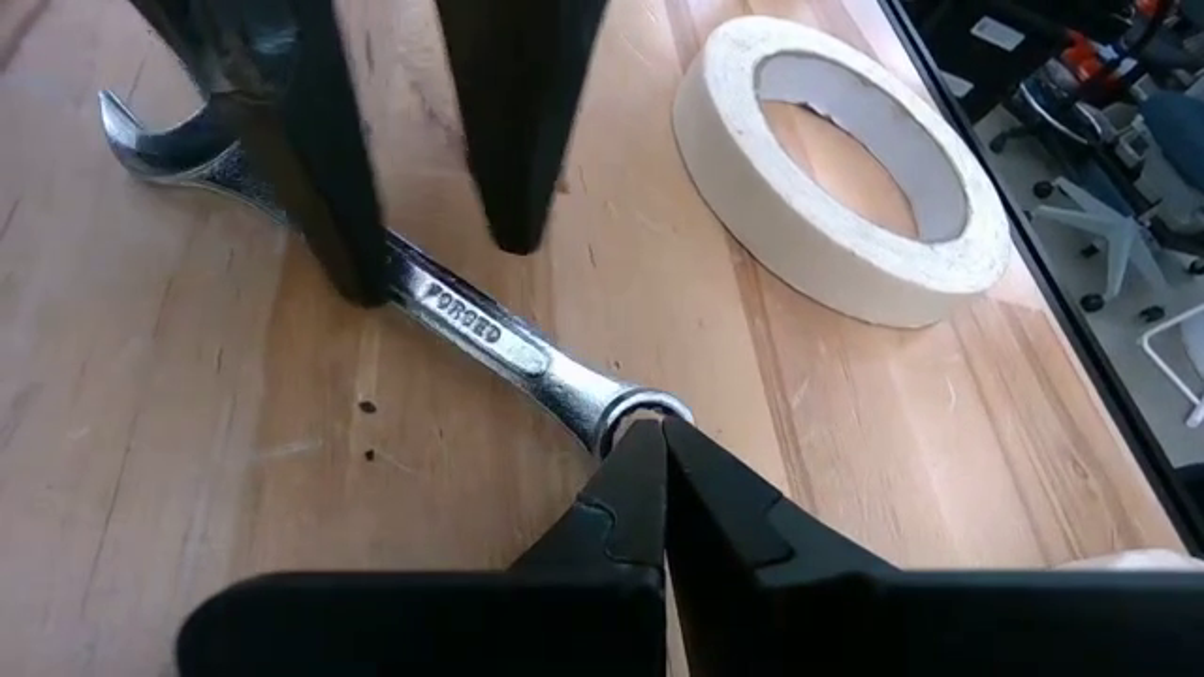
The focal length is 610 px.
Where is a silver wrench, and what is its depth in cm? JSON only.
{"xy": [185, 157], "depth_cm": 10.5}
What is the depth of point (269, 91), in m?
0.07
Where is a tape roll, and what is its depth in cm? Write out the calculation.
Position in the image: (896, 281)
Endpoints: (696, 59), (977, 294)
Span in the image = √((977 - 696)² + (294 - 59)²) = 366 px
Real span ≈ 10.2 cm
Distance = focal length · real span / span in the image = 610 · 10.2 / 366 = 17.0 cm
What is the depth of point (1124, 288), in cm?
215.0
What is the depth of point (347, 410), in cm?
9.9
